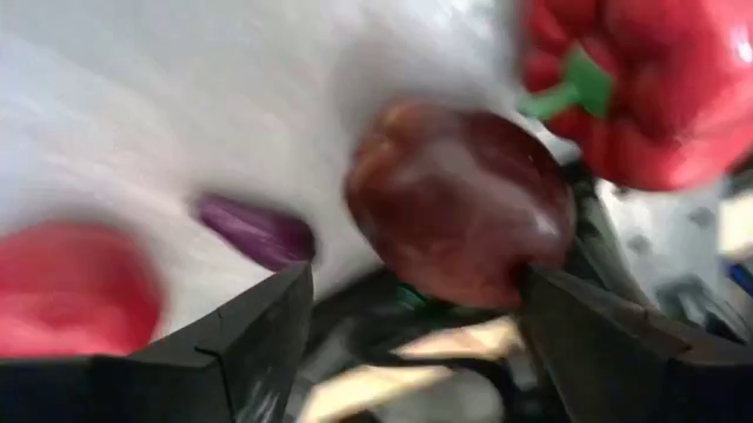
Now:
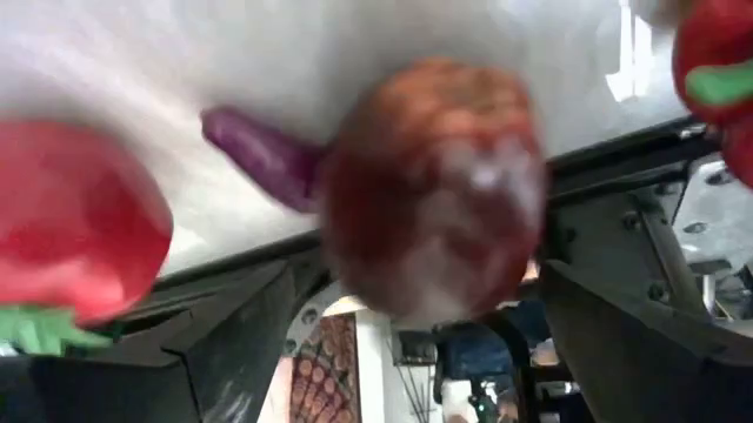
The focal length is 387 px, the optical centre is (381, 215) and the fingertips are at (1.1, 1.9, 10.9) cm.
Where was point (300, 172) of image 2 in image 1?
[279, 238]
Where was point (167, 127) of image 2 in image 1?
[166, 218]
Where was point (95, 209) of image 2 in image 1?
[101, 287]
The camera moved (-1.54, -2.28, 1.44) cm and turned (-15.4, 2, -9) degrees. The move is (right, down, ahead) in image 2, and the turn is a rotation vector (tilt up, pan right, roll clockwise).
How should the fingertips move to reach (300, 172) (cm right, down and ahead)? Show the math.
Match in image 1: (279, 238)
Lens distortion: small
With the camera's turn undone = (279, 238) rotated by (15.4, -2, 9) degrees = (267, 115)
Disparity in y = 115 - 172 = -57 px
Pixels from centre = 115 - 215 = -100 px
Depth = (focal length · move down - pixels from centre · move ahead) / disparity = (387 · (-2.28) - (-100) · 1.44) / (-57) = (-882.36 - (-144)) / (-57) = -738.36 / (-57) = 13.0 cm
Right of the camera = (x - centre x) · depth / focal length = (300 - 381) · 13.0 / 387 = -2.7 cm
Down from the camera = (y - centre y) · depth / focal length = (172 - 215) · 13.0 / 387 = -1.4 cm
Offset = (right, down, depth) - fingertips = (-2.7, -1.4, 13.0) - (1.1, 1.9, 10.9) = (-3.8, -3.3, 2.1) cm
Between the fingers? no
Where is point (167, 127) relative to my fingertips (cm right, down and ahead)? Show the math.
Match in image 1: (166, 218)
Lens distortion: small
With the camera's turn undone = (166, 218) rotated by (15.4, -2, 9) degrees = (148, 73)
Disparity in y = 73 - 127 = -54 px
Pixels from centre = 73 - 215 = -142 px
Depth = (focal length · move down - pixels from centre · move ahead) / disparity = (387 · (-2.28) - (-142) · 1.44) / (-54) = (-882.36 - (-204.48)) / (-54) = -677.88 / (-54) = 12.6 cm
Right of the camera = (x - centre x) · depth / focal length = (167 - 381) · 12.6 / 387 = -7.0 cm
Down from the camera = (y - centre y) · depth / focal length = (127 - 215) · 12.6 / 387 = -2.9 cm
Offset = (right, down, depth) - fingertips = (-7.0, -2.9, 12.6) - (1.1, 1.9, 10.9) = (-8.1, -4.8, 1.7) cm
Between the fingers? no
